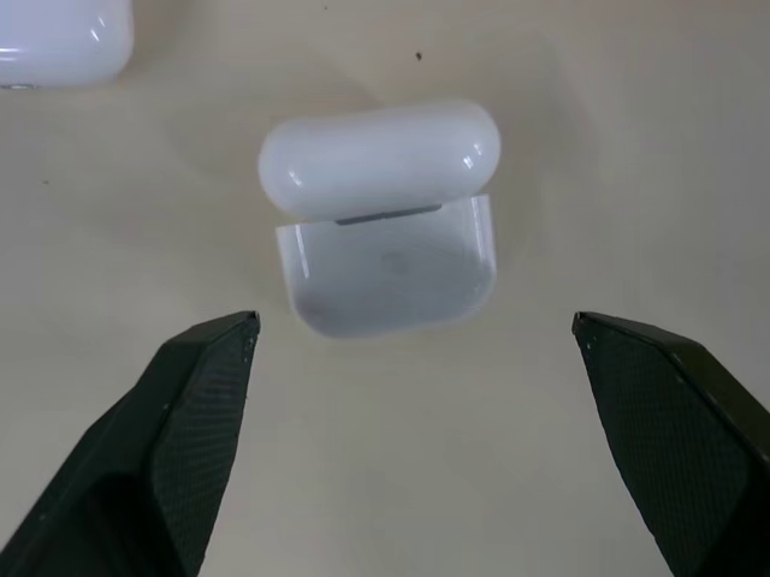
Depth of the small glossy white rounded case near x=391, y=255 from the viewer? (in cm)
Approx. 10.7cm.
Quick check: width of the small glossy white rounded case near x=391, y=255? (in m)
Approx. 0.049m.
